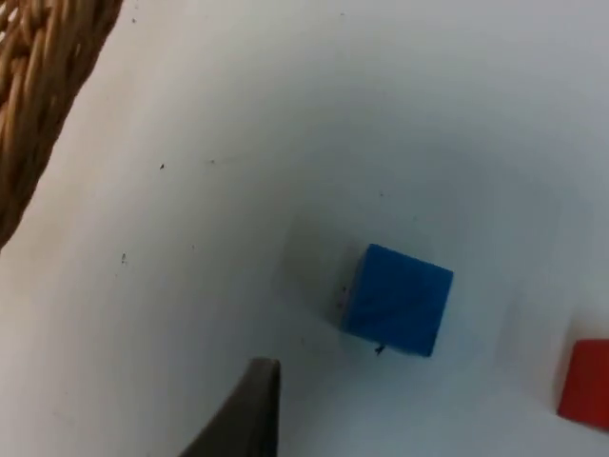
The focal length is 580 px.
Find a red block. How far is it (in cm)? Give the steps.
Pixel: (582, 382)
Opposite edges: (583, 340), (583, 423)
Size in the image = 423 - 340 = 83 px
Real size ~ 4.7 cm
Distance from the camera = focal length * real size / size in the image = 580 * 4.7 / 83 = 32.8 cm
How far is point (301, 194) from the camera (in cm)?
35.4
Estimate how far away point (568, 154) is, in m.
0.362
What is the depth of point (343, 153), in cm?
36.0
